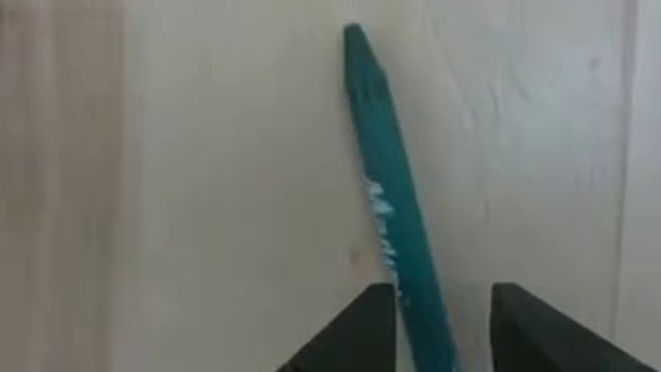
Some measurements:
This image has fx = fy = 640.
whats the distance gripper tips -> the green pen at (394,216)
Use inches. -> 0.7
